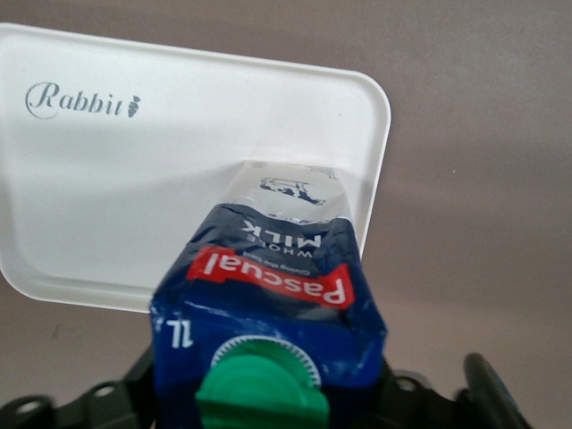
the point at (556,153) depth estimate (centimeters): 27.5
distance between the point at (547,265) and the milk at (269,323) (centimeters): 31.4
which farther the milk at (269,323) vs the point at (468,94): point at (468,94)
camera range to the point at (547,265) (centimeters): 30.5
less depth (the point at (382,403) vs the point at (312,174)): point at (382,403)
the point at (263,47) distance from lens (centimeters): 25.3
